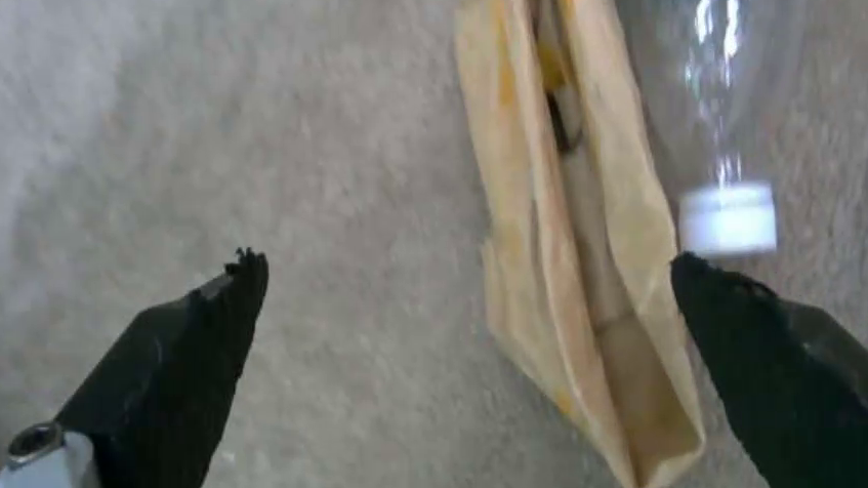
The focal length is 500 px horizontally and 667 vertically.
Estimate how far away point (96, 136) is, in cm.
30.1
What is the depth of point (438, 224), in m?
0.242
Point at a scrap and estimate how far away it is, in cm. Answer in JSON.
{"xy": [579, 241], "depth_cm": 20.9}
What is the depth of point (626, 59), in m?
0.190
